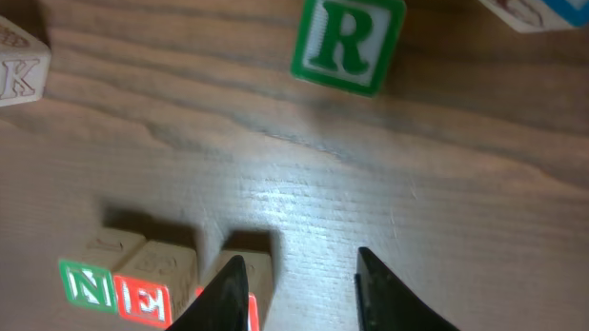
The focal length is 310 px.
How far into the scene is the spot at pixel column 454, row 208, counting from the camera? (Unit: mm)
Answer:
141 mm
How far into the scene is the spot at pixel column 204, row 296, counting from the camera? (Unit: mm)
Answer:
69 mm
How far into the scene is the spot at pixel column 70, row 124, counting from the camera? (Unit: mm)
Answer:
160 mm
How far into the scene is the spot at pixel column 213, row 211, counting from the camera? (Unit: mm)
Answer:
164 mm
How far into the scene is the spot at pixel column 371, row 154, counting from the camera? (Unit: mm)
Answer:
138 mm
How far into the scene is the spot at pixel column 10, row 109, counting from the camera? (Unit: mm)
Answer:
163 mm
